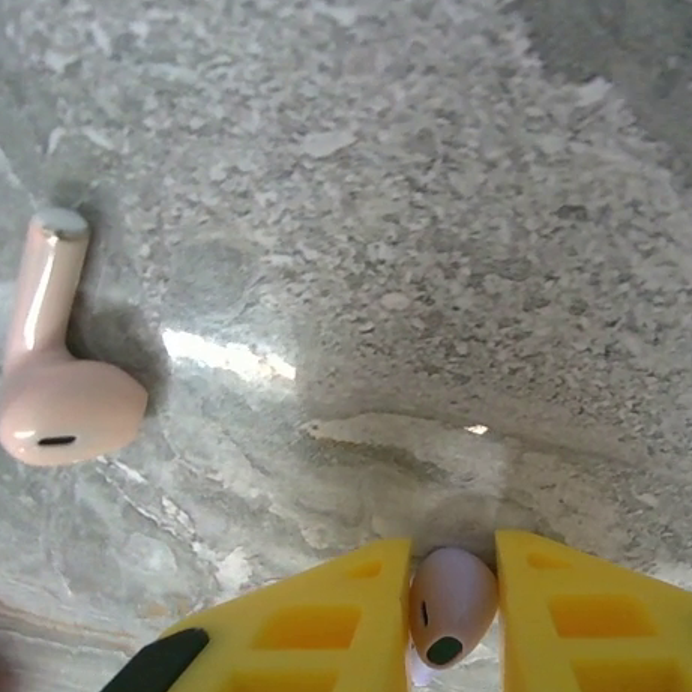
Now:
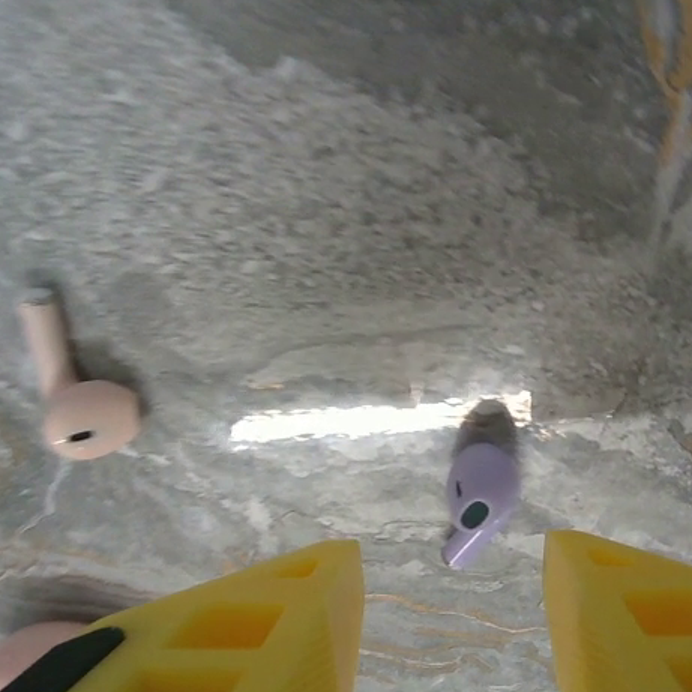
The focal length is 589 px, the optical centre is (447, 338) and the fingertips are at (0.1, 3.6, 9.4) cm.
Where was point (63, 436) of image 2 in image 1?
[33, 432]
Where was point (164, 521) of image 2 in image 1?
[97, 542]
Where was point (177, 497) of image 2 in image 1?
[132, 521]
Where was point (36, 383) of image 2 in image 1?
out of view
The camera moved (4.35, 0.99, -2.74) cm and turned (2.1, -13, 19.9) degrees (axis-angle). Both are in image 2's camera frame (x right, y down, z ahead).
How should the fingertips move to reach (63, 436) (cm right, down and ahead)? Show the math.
Match in image 1: (33, 432)
Lens distortion: small
Corrected for the turn = (33, 432) rotated by (-2.1, 13, -19.9) degrees = (255, 543)
Parallax in x = 255 - 63 = 192 px
Pixels from centre = 255 - 447 = -192 px
Depth = (focal length · move right - pixels from centre · move ahead) / parallax = (589 · 4.35 - (-192) · (-2.74)) / 192 = (2562.15 - 526.08) / 192 = 2036.07 / 192 = 10.6 cm
Right of the camera = (x - centre x) · depth / focal length = (63 - 447) · 10.6 / 589 = -6.9 cm
Down from the camera = (y - centre y) · depth / focal length = (436 - 338) · 10.6 / 589 = 1.8 cm
From the fingertips = (right, down, depth) - fingertips = (-6.9, 1.8, 10.6) - (0.1, 3.6, 9.4) = (-7.0, -1.8, 1.2) cm
Between the fingers? no
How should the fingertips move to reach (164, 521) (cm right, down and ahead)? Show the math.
Match in image 1: (97, 542)
Lens distortion: small
Corrected for the turn = (97, 542) rotated by (-2.1, 13, -19.9) degrees = (337, 626)
Parallax in x = 337 - 164 = 173 px
Pixels from centre = 337 - 447 = -110 px
Depth = (focal length · move right - pixels from centre · move ahead) / parallax = (589 · 4.35 - (-110) · (-2.74)) / 173 = (2562.15 - 301.4) / 173 = 2260.75 / 173 = 13.1 cm
Right of the camera = (x - centre x) · depth / focal length = (164 - 447) · 13.1 / 589 = -6.3 cm
Down from the camera = (y - centre y) · depth / focal length = (521 - 338) · 13.1 / 589 = 4.1 cm
From the fingertips = (right, down, depth) - fingertips = (-6.3, 4.1, 13.1) - (0.1, 3.6, 9.4) = (-6.4, 0.5, 3.7) cm
Between the fingers? no
